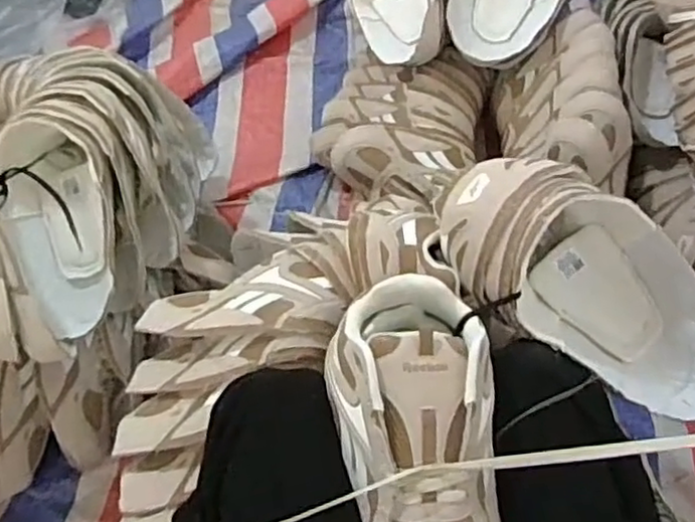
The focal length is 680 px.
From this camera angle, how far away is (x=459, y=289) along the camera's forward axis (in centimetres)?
60.5

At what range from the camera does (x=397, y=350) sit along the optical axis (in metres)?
0.503

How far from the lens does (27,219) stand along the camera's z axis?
81.6 centimetres

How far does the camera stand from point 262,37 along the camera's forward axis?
1187mm

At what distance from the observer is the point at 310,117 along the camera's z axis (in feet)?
3.801

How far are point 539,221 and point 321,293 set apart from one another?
22.2 cm

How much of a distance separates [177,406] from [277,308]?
0.447 feet

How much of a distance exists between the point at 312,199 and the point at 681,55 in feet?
1.844

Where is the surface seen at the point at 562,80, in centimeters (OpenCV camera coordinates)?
(31.0, -25.8, 92.4)

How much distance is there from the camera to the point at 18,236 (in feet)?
2.672

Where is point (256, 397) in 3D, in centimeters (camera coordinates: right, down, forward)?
(-7.0, 11.0, 56.8)

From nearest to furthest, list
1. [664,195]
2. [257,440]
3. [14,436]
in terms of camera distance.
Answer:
1. [257,440]
2. [14,436]
3. [664,195]

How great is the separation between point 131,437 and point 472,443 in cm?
35.5

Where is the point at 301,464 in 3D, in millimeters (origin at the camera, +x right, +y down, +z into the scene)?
(-35, 165, 574)

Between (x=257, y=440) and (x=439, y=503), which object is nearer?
(x=439, y=503)

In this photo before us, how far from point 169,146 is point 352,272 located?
370 mm

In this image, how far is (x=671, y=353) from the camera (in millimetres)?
625

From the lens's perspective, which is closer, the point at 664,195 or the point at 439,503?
the point at 439,503

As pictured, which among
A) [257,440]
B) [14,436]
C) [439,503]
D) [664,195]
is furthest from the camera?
[664,195]

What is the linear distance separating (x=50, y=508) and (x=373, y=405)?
1.719 feet

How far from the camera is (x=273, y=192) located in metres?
1.057

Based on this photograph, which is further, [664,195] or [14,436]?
[664,195]

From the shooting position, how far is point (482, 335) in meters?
0.510
